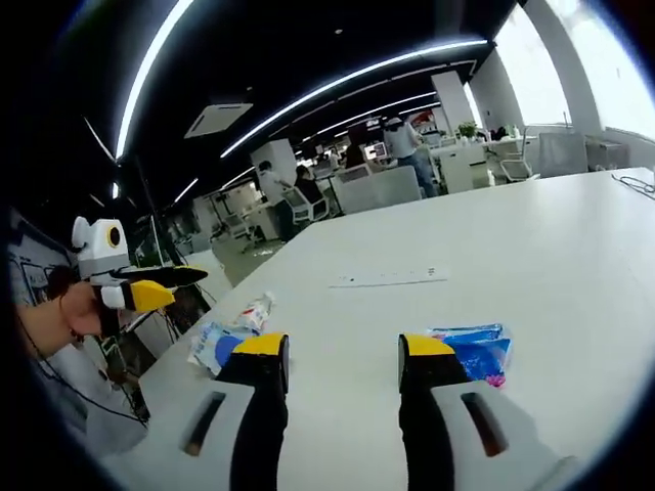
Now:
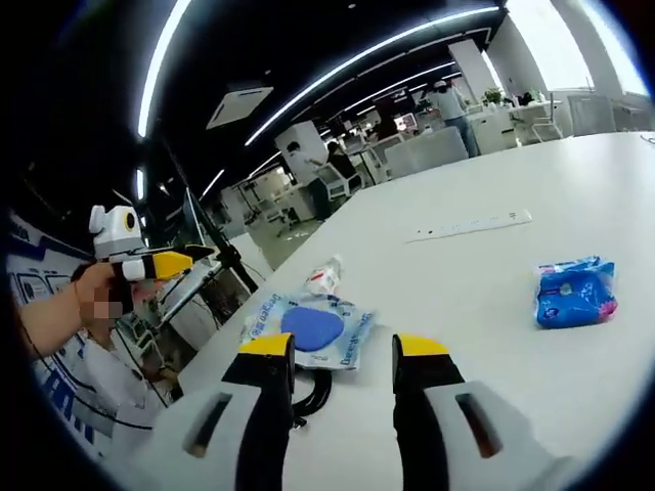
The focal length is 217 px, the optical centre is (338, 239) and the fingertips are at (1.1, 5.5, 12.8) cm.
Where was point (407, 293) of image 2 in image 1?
[316, 336]
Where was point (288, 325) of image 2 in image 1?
[219, 350]
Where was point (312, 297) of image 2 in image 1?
[241, 329]
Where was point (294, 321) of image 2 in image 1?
[224, 347]
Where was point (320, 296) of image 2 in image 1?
[247, 329]
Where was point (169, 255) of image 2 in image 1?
[147, 285]
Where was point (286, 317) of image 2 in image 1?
[219, 343]
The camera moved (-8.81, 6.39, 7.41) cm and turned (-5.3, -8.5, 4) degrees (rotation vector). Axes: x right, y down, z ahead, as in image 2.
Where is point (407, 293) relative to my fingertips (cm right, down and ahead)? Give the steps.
In image 1: (316, 336)
Lens distortion: too large to triangulate
Depth: about 34.1 cm
Right of the camera: about 11.6 cm
Down from the camera: about 9.0 cm
Offset = (right, down, depth) - fingertips = (11.6, 9.0, 34.1) - (1.1, 5.5, 12.8) = (10.5, 3.5, 21.3) cm
Between the fingers? no
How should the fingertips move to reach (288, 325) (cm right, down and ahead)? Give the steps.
In image 1: (219, 350)
Lens distortion: too large to triangulate
Depth: about 32.8 cm
Right of the camera: about -8.2 cm
Down from the camera: about 14.2 cm
Offset = (right, down, depth) - fingertips = (-8.2, 14.2, 32.8) - (1.1, 5.5, 12.8) = (-9.3, 8.7, 20.0) cm
Between the fingers? no
